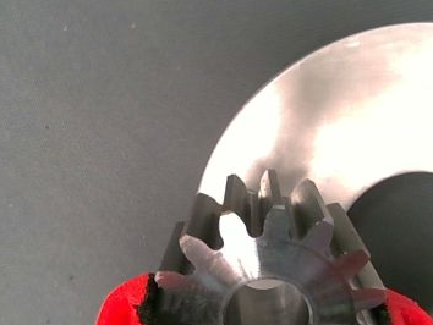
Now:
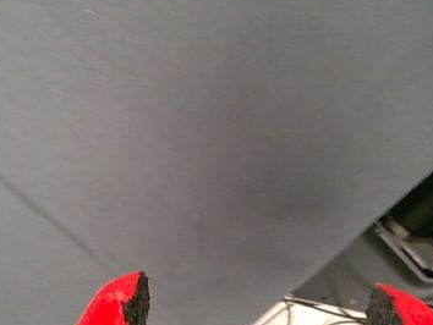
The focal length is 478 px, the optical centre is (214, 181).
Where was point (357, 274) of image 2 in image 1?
out of view
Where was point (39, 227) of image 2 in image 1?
out of view
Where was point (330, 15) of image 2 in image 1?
out of view
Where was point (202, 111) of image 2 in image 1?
out of view
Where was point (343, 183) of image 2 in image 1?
out of view
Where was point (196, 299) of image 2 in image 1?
out of view
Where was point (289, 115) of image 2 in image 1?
out of view
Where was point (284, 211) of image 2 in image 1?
out of view
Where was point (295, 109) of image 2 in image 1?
out of view
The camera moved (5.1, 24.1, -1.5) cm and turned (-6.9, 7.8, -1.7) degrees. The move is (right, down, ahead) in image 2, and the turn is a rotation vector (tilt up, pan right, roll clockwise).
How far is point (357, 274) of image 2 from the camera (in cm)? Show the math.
Match in image 1: out of view, so can't triangulate
Depth ≈ 91.9 cm
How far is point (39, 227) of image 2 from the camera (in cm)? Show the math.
Match in image 1: out of view, so can't triangulate
Depth ≈ 24.5 cm
